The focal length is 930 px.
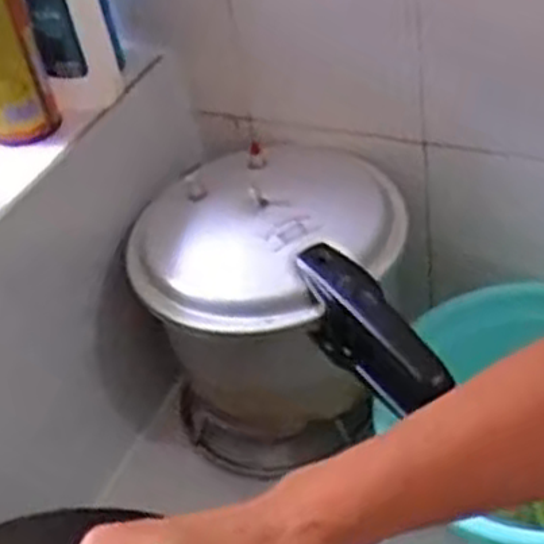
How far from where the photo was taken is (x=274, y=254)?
2.782ft

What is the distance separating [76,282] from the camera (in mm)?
910

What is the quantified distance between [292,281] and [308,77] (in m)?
0.306

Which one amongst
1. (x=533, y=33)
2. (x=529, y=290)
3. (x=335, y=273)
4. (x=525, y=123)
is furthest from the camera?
(x=525, y=123)

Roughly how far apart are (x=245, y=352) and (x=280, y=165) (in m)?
0.197

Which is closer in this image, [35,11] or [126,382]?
[35,11]

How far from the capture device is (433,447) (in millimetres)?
387

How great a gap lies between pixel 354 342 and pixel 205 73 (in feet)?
1.214

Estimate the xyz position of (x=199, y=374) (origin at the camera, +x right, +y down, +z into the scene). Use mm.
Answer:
(-69, 98, 914)

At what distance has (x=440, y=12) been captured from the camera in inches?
40.41

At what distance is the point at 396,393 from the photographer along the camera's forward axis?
75.9cm

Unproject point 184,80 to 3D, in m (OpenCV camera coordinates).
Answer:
(-0.096, -0.210, 1.017)

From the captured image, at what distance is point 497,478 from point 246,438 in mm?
622

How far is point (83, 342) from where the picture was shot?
0.944 metres

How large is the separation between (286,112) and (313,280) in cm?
26.2

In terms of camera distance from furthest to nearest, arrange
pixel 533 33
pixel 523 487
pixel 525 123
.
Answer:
1. pixel 525 123
2. pixel 533 33
3. pixel 523 487

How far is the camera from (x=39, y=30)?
877mm

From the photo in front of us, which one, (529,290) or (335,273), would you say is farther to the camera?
(529,290)

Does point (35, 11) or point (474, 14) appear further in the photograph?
point (474, 14)

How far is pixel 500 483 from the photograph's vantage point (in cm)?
39.6

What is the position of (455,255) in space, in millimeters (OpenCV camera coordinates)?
(202, -18, 1014)

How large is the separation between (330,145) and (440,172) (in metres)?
0.121

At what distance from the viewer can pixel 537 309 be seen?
943 millimetres
